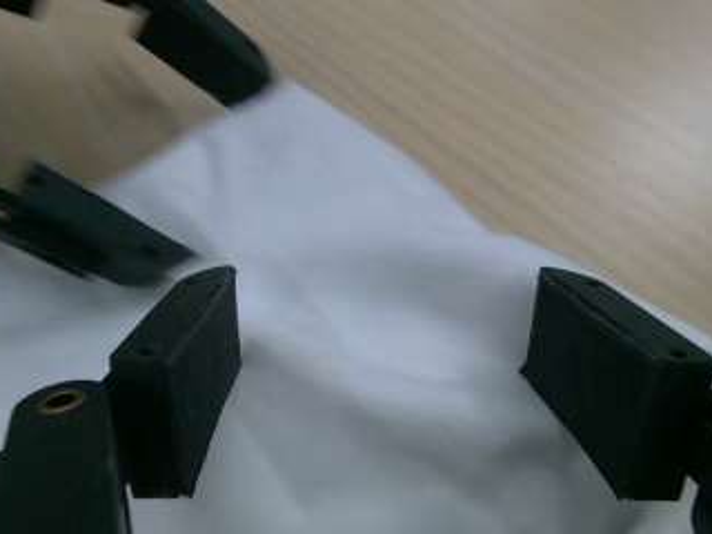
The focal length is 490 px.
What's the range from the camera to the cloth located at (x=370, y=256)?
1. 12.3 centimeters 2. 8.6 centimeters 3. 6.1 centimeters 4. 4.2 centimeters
1. 12.3 centimeters
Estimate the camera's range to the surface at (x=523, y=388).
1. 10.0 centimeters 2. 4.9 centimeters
1. 10.0 centimeters
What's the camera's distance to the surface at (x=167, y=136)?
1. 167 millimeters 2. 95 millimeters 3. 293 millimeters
1. 167 millimeters
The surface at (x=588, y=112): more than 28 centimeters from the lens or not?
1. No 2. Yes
1. No
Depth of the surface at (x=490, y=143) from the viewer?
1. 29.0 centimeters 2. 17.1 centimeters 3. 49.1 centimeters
2. 17.1 centimeters
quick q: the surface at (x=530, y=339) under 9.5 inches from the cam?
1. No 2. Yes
2. Yes
